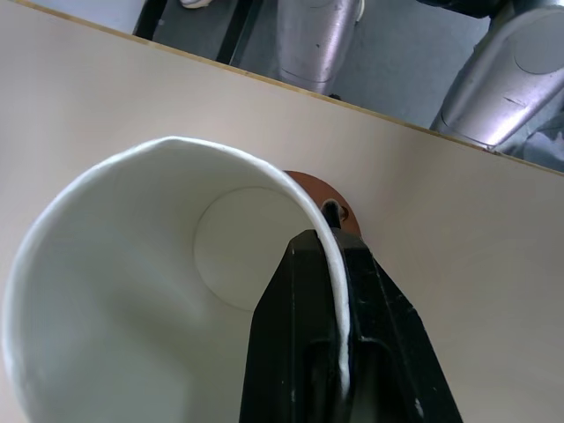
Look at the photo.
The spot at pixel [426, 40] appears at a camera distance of 858mm.
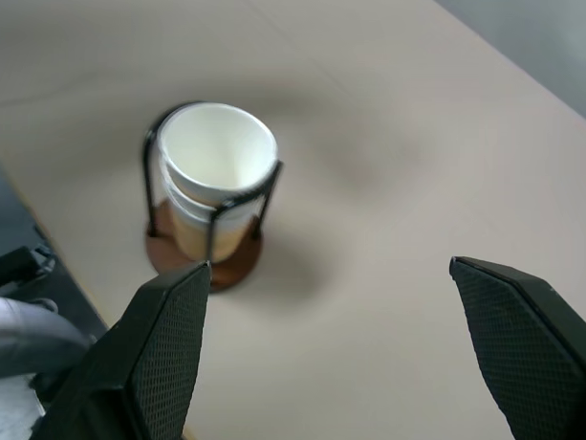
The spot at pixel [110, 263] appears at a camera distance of 316mm.
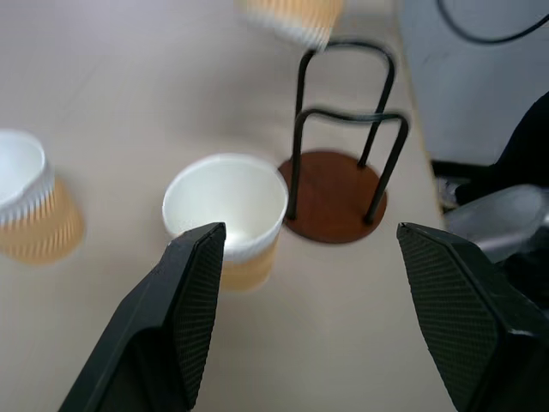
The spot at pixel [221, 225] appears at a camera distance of 103mm.
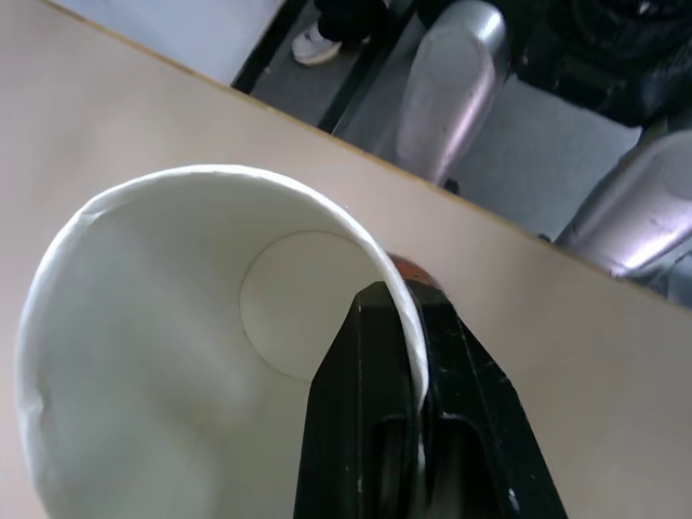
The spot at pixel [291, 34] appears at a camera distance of 1030mm.
